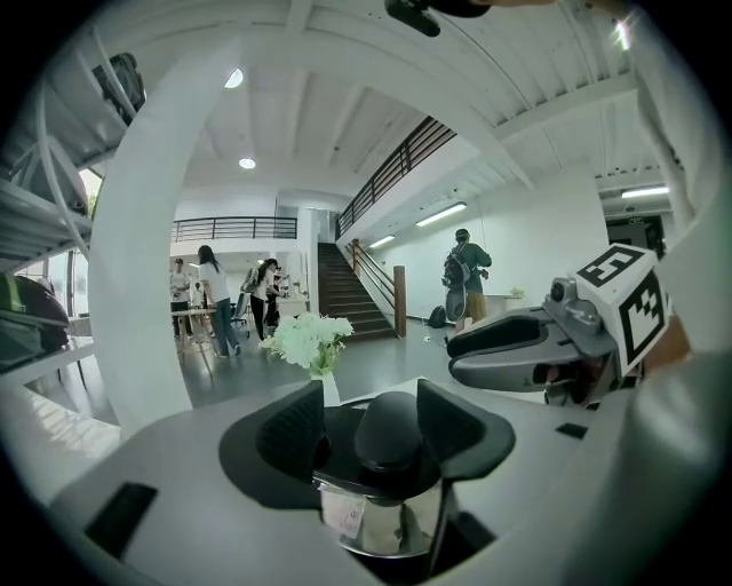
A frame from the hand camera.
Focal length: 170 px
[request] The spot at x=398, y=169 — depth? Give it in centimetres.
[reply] Its depth is about 307.1 cm.
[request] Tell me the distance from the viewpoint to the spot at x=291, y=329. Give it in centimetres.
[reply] That's 31.8 cm.
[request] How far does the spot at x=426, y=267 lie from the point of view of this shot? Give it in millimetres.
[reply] Estimated at 4139 mm.
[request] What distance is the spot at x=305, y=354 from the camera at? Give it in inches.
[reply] I'd estimate 11.5 in.
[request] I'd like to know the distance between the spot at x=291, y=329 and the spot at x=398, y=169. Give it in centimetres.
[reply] Just about 390.6 cm.
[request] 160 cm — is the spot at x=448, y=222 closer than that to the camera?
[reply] Nope
